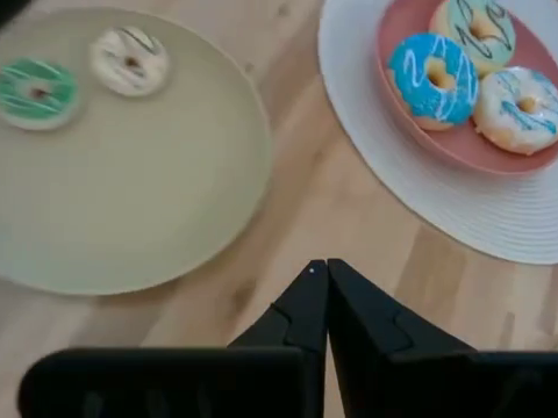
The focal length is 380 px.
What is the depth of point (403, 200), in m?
0.298
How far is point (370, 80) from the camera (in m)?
0.330
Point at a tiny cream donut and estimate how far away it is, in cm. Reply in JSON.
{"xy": [522, 116], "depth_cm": 31.2}
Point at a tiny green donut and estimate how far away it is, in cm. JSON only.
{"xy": [34, 85], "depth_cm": 23.1}
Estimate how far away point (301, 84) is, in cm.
31.3
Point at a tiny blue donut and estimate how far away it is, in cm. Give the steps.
Location: (433, 71)
Edges: (414, 35), (456, 123)
Size in the image = sqrt((456 - 414)^2 + (123 - 35)^2) = 98 px
Physical size: about 8.0 cm
Distance from the camera = focal length * physical size / size in the image = 380 * 8.0 / 98 = 31.0 cm
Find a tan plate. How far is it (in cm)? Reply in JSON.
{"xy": [91, 207], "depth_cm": 22.9}
